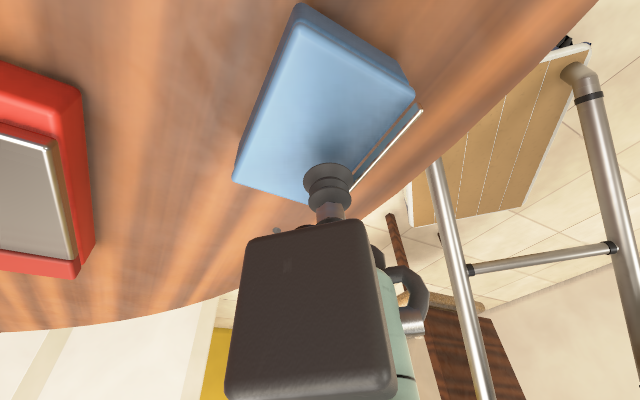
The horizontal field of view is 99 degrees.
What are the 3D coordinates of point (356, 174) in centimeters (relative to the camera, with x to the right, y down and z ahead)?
(1.9, -1.4, 14.5)

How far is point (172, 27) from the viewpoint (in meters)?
0.127

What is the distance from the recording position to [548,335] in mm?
2284

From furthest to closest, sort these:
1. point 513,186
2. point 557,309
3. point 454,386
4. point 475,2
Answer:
1. point 557,309
2. point 513,186
3. point 454,386
4. point 475,2

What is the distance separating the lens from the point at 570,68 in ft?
2.466

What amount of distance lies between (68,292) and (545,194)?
72.04 inches

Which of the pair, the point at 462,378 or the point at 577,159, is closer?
the point at 462,378

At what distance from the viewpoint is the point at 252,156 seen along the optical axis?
5.58 inches

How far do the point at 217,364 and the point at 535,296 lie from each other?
297.2cm

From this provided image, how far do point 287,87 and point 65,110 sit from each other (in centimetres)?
11.5

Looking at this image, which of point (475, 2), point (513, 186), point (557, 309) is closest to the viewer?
point (475, 2)

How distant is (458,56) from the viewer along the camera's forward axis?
14.4 centimetres

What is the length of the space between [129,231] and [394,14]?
10.35 inches

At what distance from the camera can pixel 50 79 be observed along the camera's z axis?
0.456ft

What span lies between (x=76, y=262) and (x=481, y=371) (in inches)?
38.27

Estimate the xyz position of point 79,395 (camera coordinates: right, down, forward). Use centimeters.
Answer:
(-116.1, 94.3, 132.2)

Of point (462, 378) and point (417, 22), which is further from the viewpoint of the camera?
point (462, 378)

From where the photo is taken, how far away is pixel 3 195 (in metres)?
0.154

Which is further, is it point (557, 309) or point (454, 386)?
point (557, 309)

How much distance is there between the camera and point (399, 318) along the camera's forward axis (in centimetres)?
8.3

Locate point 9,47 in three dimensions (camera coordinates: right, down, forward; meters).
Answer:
(-0.148, -0.073, 0.130)

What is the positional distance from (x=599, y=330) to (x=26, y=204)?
121.07 inches

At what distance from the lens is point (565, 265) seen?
2074 mm
